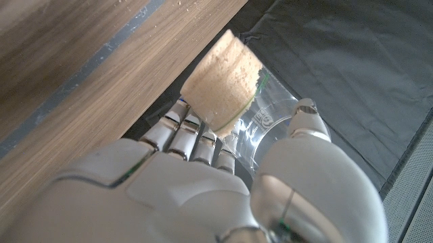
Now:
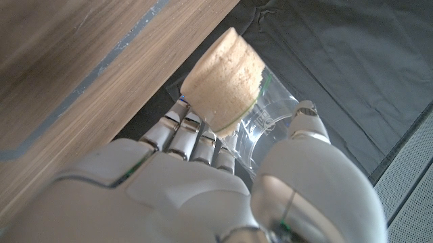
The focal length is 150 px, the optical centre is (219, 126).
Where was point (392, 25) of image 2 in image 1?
[376, 48]
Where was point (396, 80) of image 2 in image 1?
[386, 100]
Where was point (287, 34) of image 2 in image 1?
[273, 58]
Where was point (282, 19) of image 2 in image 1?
[267, 44]
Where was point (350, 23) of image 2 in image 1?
[334, 46]
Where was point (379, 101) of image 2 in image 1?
[372, 122]
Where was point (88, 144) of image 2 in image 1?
hidden
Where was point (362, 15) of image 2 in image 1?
[346, 38]
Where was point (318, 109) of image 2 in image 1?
hidden
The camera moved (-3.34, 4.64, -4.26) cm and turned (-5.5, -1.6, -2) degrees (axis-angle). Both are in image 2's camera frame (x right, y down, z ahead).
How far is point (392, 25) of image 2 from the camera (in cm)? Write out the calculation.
Same point in image 1: (376, 48)
Lens distortion: small, but non-square pixels can throw off triangulation
Depth by eye ≈ 60.7 cm
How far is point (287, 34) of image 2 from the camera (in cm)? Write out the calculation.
Same point in image 1: (273, 58)
Lens distortion: small, but non-square pixels can throw off triangulation
Depth by eye ≈ 55.5 cm
